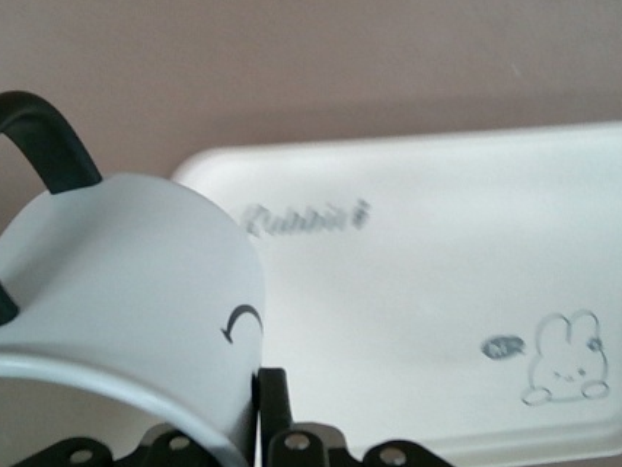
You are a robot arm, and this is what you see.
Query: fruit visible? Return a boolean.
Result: False
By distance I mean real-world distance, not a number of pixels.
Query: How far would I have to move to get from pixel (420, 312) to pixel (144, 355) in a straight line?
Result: 26.1 cm or so.
